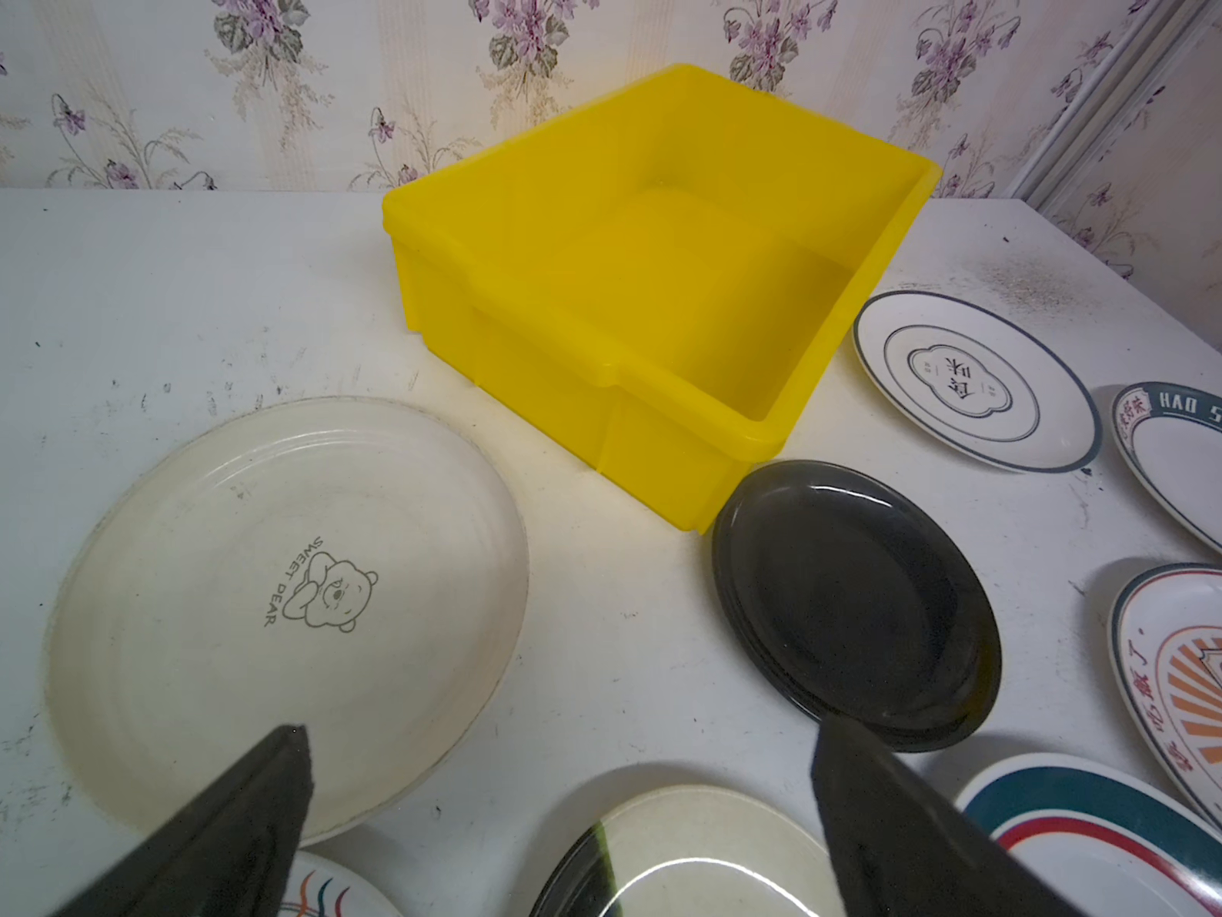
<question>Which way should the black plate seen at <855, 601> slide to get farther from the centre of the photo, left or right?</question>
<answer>Right</answer>
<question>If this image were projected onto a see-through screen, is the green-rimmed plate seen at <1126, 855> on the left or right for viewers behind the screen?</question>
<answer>Left</answer>
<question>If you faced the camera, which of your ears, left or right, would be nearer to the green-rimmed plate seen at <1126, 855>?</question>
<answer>Left</answer>
